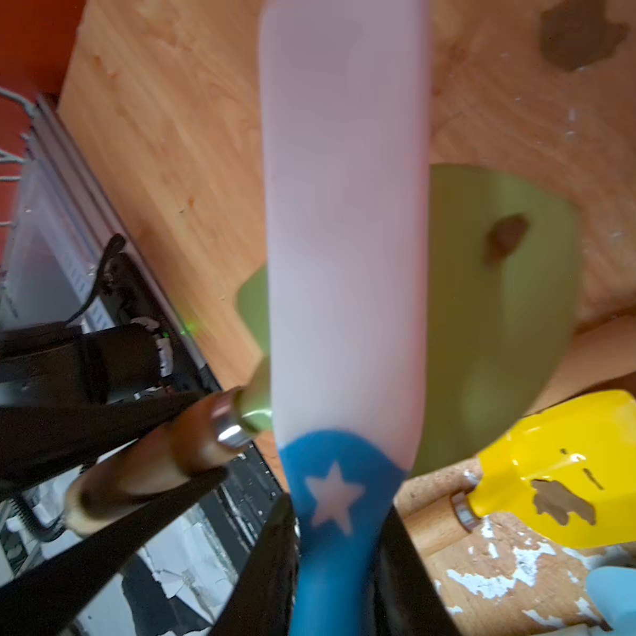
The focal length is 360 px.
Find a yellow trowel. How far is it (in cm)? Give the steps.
Position in the image: (586, 469)
Edges: (544, 411), (563, 545)
Apparent span = sqrt((563 - 544)^2 + (545 - 411)^2) = 135 px
Real span: about 7.2 cm
Depth = focal length * real span / apparent span = 360 * 7.2 / 135 = 19.2 cm
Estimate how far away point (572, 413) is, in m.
0.17
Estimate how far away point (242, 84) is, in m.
0.26
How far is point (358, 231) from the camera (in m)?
0.07
